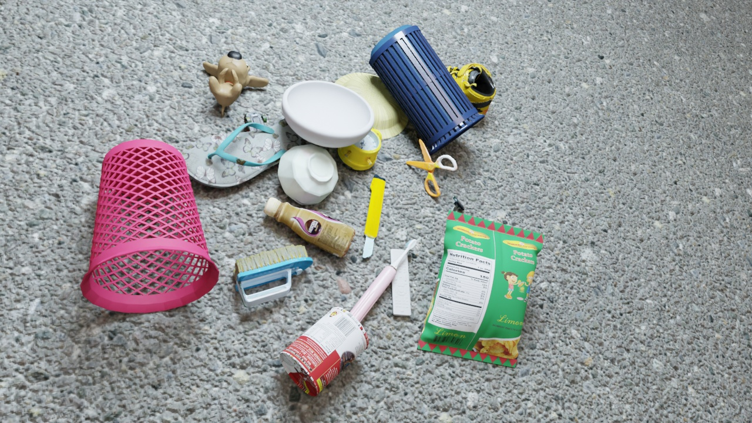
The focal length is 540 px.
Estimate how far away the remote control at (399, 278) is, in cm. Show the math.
Edge pixels: (398, 248), (401, 316)
Actual span parallel to the image plane ~ 12.6 cm
Span in pixels = sqrt((401 - 398)**2 + (316 - 248)**2) = 68 px
Depth = focal length * actual span / span in pixels = 540 * 12.6 / 68 = 100.1 cm
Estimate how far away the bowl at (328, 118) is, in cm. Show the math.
Edge pixels: (283, 114), (373, 114)
Actual span parallel to the image plane ~ 17.3 cm
Span in pixels = 373 - 283 = 90 px
Depth = focal length * actual span / span in pixels = 540 * 17.3 / 90 = 103.8 cm
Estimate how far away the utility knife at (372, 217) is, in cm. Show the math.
Edge pixels: (379, 176), (367, 258)
Actual span parallel to the image plane ~ 16.2 cm
Span in pixels = sqrt((379 - 367)**2 + (258 - 176)**2) = 83 px
Depth = focal length * actual span / span in pixels = 540 * 16.2 / 83 = 105.4 cm
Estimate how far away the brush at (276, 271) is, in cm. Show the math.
Edge pixels: (236, 286), (312, 262)
Actual span parallel to the image plane ~ 13.6 cm
Span in pixels = sqrt((312 - 236)**2 + (286 - 262)**2) = 80 px
Depth = focal length * actual span / span in pixels = 540 * 13.6 / 80 = 91.8 cm
